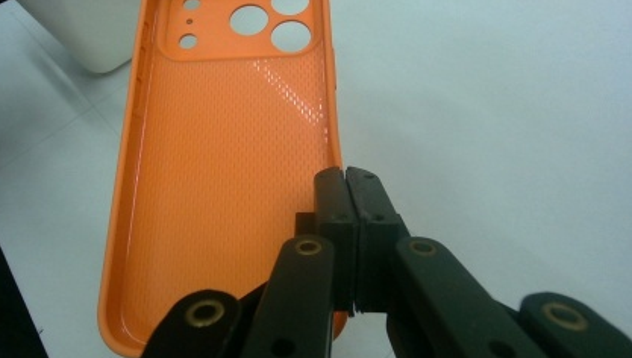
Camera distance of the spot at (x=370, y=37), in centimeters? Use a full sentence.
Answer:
The range from the camera to the spot at (x=370, y=37) is 29.0 cm.
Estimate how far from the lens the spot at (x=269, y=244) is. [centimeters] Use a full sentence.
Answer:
Along the camera's viewing axis, the spot at (x=269, y=244) is 9.9 cm out.
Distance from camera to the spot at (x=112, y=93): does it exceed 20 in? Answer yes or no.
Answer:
No
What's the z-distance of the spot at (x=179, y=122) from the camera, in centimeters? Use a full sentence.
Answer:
The camera is separated from the spot at (x=179, y=122) by 10.8 cm.
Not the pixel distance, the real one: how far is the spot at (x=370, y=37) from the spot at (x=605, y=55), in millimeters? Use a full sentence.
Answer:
The actual distance between the spot at (x=370, y=37) and the spot at (x=605, y=55) is close to 180 mm.
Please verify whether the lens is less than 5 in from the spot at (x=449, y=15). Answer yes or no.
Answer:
No
